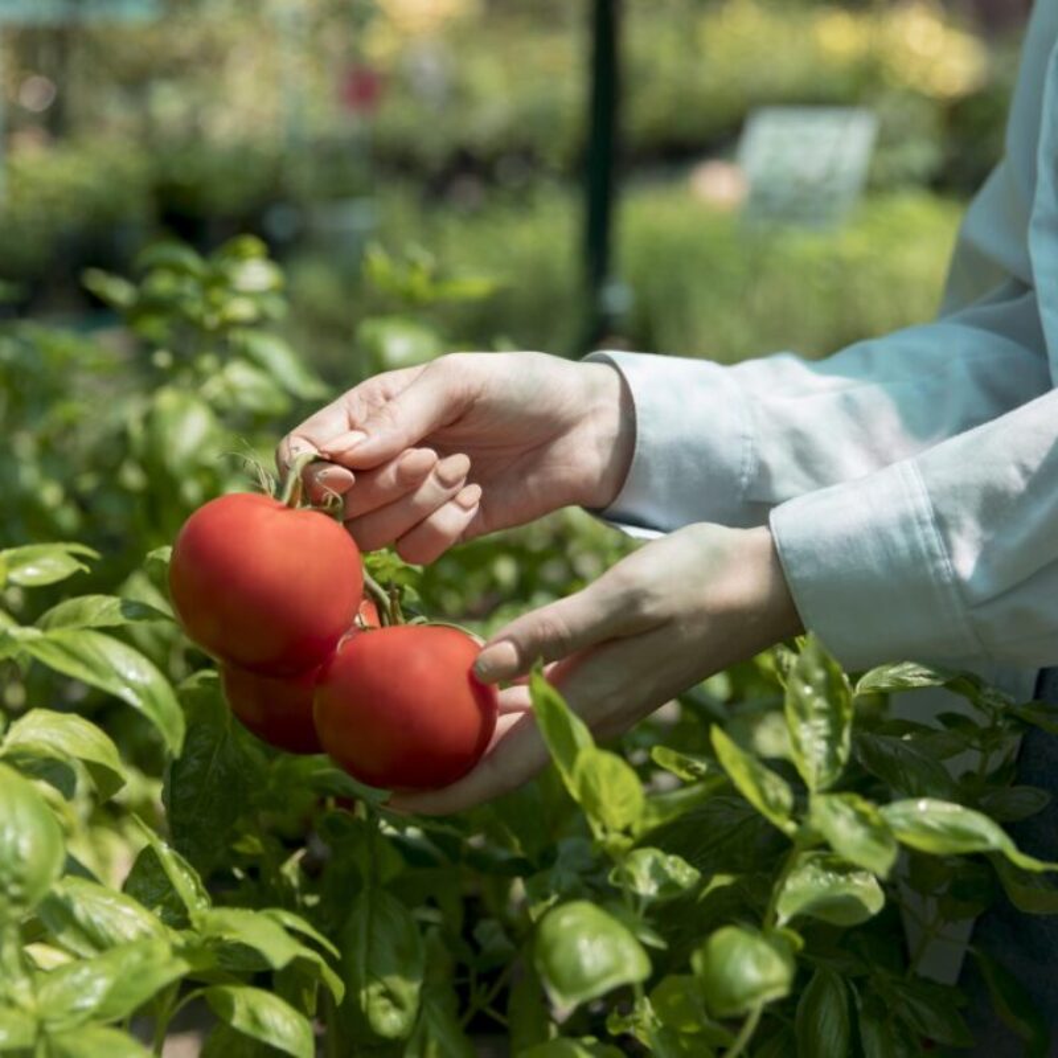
1. Please check if the shirt cuff at (874, 571)'s width goes beyond 20 cm.
no
2. Length of the cluster of tomatoes? [cm]
14.5
3. The red tomato at (265, 583) width? [cm]
7.4
4. How far is the cluster of tomatoes at (325, 647) located from the red tomato at (265, 583)? [cm]
5.2
5. Depth to the cluster of tomatoes, please. [cm]
116.9
6. Checking: how far is the red tomato at (265, 583) from my camera right now? [cm]
112.8
7. The shirt cuff at (874, 571) is how far from the camera? [cm]
119.7
